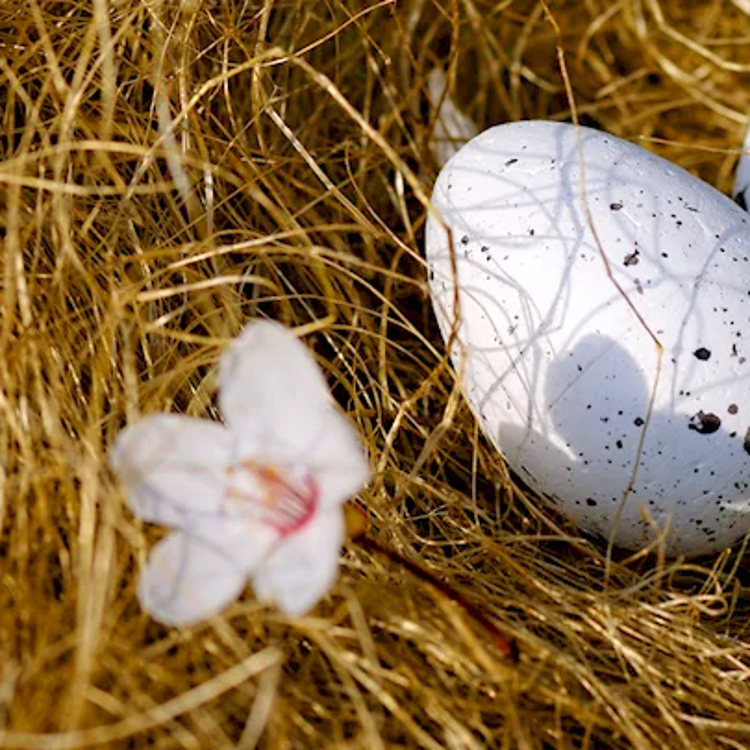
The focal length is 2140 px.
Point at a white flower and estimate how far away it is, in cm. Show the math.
Position in the image: (243, 486)
Edge pixels: (187, 623), (302, 345)
Size in the image = sqrt((302 - 187)^2 + (623 - 345)^2) = 301 px
True size ≈ 2.1 cm
Distance = focal length * true size / size in the image = 2140 * 2.1 / 301 = 14.9 cm
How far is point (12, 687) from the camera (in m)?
0.151
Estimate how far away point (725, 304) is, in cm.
17.9
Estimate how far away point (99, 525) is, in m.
0.165
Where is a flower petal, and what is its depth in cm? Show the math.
Position in the image: (273, 389)
Edge pixels: (252, 321), (295, 456)
Size in the image = sqrt((295 - 252)^2 + (456 - 321)^2) = 142 px
True size ≈ 1.0 cm
Distance = focal length * true size / size in the image = 2140 * 1.0 / 142 = 15.1 cm
